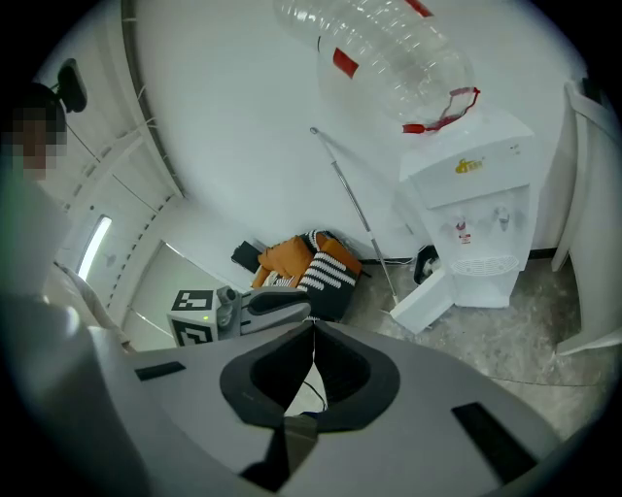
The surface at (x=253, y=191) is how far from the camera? About 118.6cm.
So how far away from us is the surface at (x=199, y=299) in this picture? 16.1cm.
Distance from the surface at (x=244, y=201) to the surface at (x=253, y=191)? Approximately 32.4cm.
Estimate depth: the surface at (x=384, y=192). Somewhere near 62.4cm.
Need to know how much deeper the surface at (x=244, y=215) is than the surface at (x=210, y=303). I'd say 164.5cm.
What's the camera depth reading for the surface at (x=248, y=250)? Around 242.1cm.
